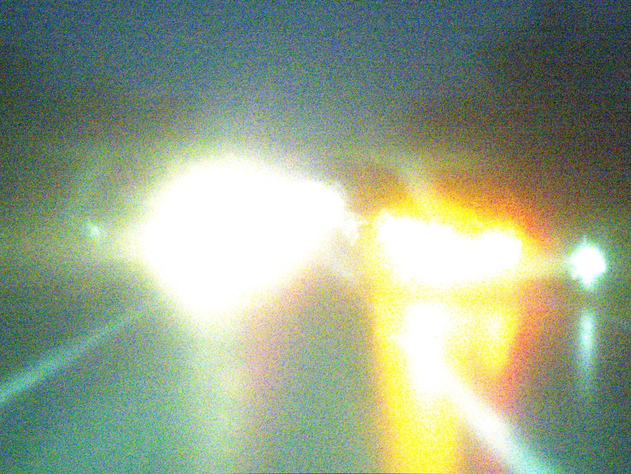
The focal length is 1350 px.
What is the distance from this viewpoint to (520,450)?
29.1ft

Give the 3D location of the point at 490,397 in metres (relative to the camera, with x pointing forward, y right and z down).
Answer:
(11.17, 1.45, 1.31)

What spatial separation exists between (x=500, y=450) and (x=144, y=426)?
2569 millimetres

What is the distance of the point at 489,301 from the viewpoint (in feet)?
81.6

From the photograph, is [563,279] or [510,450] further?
[563,279]

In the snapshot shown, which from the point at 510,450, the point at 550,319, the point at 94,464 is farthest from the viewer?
the point at 550,319

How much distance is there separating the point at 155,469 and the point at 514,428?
2.92m

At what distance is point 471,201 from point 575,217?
3110 millimetres

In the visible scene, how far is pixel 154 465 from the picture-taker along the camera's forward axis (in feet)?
26.9

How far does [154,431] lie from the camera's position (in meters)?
9.60

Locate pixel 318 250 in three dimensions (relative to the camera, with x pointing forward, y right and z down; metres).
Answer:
(48.53, 0.12, 0.47)

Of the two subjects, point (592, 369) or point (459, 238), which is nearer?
point (459, 238)

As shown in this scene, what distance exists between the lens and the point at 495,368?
24.7m

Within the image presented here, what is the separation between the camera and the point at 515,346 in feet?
81.5

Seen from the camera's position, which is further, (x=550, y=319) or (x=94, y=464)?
(x=550, y=319)

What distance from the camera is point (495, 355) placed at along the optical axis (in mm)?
24897

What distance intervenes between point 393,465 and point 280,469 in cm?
69

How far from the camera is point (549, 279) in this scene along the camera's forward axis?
81.6 ft

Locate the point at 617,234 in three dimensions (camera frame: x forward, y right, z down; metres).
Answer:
(26.70, 5.98, -0.04)

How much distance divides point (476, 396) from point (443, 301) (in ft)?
44.9

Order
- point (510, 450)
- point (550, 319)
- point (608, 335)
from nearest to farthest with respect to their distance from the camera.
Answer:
point (510, 450) < point (550, 319) < point (608, 335)

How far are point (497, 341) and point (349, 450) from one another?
1651cm

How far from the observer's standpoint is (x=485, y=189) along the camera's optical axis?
81.3 feet
